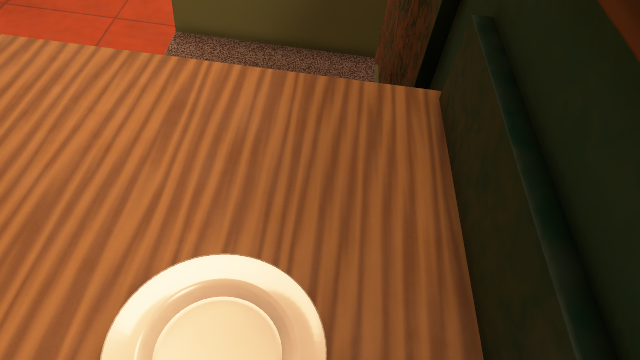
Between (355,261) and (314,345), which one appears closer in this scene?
(314,345)

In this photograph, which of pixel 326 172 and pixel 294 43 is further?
pixel 294 43

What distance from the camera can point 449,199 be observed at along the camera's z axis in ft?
1.882

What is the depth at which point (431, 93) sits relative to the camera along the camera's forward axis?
713mm

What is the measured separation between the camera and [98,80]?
647 mm

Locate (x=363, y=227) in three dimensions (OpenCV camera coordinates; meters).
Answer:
(0.050, 0.054, 0.531)

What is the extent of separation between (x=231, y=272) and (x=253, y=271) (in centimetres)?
2.0

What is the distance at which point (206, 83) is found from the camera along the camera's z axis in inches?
26.34

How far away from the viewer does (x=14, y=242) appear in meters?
0.470

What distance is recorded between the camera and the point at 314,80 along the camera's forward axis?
2.303ft

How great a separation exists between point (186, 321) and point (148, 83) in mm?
381

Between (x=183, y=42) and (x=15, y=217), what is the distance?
734 mm

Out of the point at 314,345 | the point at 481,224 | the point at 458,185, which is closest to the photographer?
the point at 314,345

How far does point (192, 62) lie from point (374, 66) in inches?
22.15

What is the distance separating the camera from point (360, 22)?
1099 mm

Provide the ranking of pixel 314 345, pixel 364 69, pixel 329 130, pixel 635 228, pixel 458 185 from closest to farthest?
1. pixel 635 228
2. pixel 314 345
3. pixel 458 185
4. pixel 329 130
5. pixel 364 69

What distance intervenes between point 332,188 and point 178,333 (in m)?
0.247

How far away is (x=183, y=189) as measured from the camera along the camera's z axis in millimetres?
538

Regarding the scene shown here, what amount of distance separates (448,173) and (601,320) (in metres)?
0.299

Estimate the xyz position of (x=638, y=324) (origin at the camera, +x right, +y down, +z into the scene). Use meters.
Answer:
(0.203, 0.092, 0.295)

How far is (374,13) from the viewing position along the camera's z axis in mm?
1080

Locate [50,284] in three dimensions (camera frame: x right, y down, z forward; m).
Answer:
(-0.259, 0.100, 0.445)

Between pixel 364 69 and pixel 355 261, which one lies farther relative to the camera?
pixel 364 69
